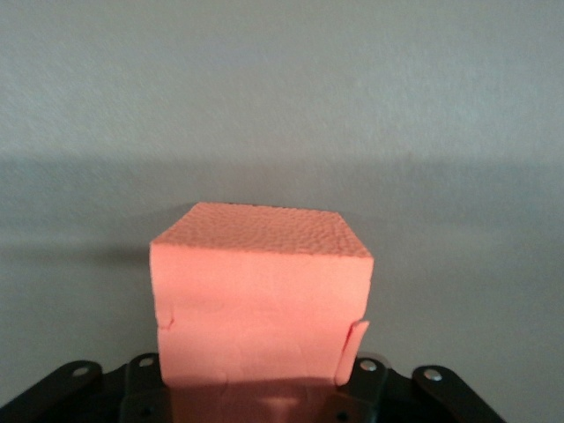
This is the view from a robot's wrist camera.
Which one is closer to the lens, the point at [70, 142] or the orange block near [261, 299], in this image? the orange block near [261, 299]
From the viewpoint of this shot, is the point at [304, 361] under 20 cm away? Yes or no? yes
If I'm looking through this camera, how far away is the point at [272, 316] in cm? around 9.8 cm
